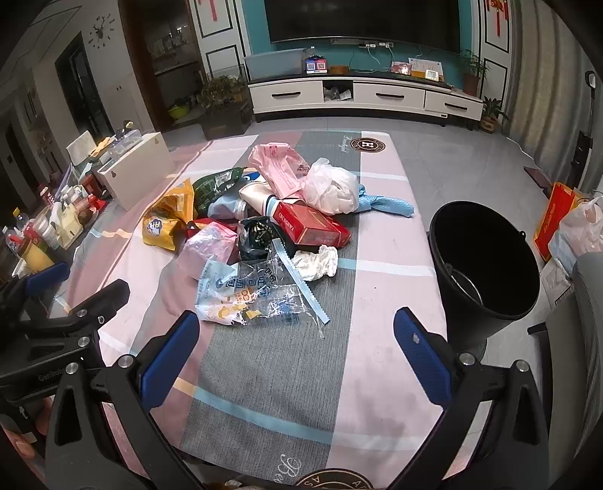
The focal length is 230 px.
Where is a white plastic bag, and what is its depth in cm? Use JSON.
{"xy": [333, 187], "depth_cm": 29.1}
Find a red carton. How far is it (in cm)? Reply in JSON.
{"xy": [312, 226], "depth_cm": 26.1}
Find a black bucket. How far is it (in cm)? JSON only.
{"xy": [486, 264], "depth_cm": 35.9}
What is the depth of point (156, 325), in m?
0.26
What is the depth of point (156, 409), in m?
0.18
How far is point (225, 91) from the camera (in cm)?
166.5
